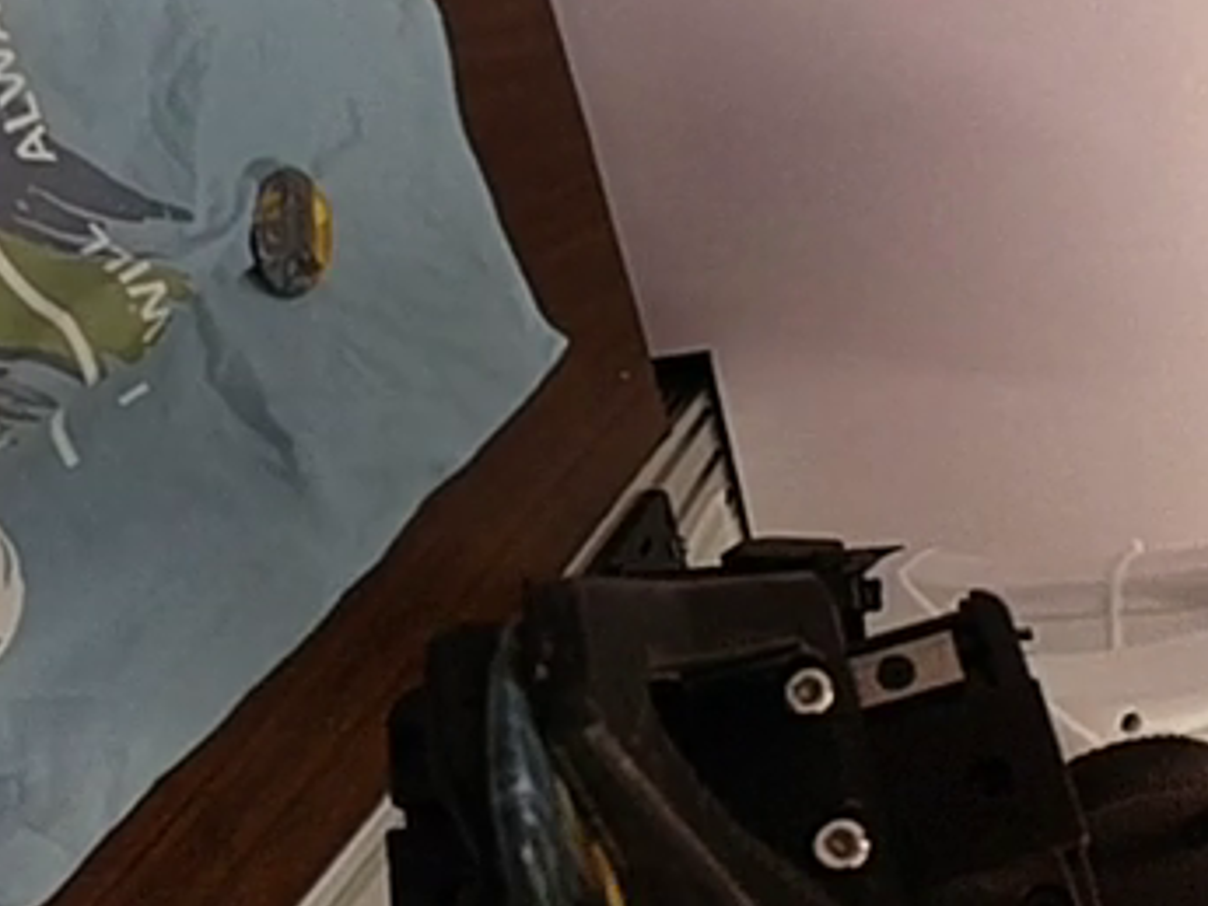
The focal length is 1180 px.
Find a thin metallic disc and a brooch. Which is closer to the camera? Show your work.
Thin metallic disc: at (544, 774), depth: about 9.3 cm
Brooch: at (288, 229), depth: about 38.7 cm
Depths: 9.3 < 38.7
Closer: thin metallic disc
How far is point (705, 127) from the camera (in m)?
0.677
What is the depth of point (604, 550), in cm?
57.5
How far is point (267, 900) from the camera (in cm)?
33.0
